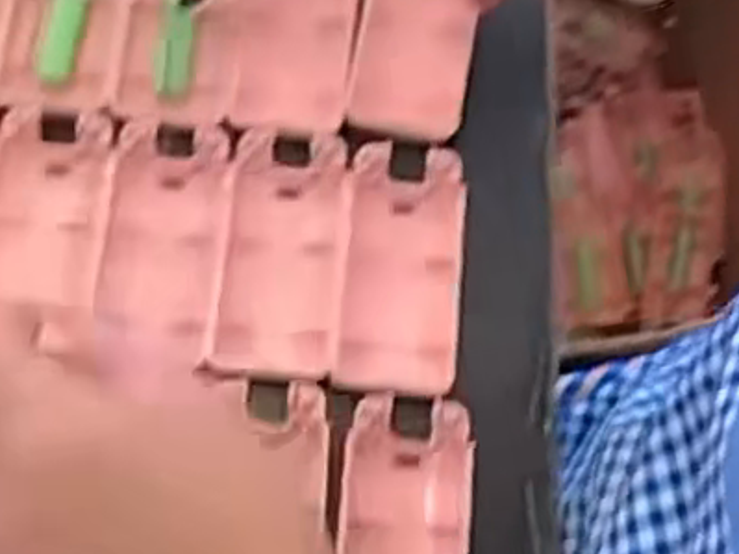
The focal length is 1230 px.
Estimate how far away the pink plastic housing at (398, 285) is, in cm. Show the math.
Opposite edges: (436, 148), (412, 395)
Actual size: about 9.2 cm
Size in the image = sqrt((436 - 412)^2 + (395 - 148)^2) = 248 px
Distance from the camera = focal length * actual size / size in the image = 1230 * 9.2 / 248 = 45.6 cm
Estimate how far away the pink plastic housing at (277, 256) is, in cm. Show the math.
Opposite edges: (274, 138), (249, 377)
Actual size: about 8.9 cm
Size in the image = sqrt((274 - 249)^2 + (377 - 138)^2) = 240 px
Distance from the camera = focal length * actual size / size in the image = 1230 * 8.9 / 240 = 45.6 cm
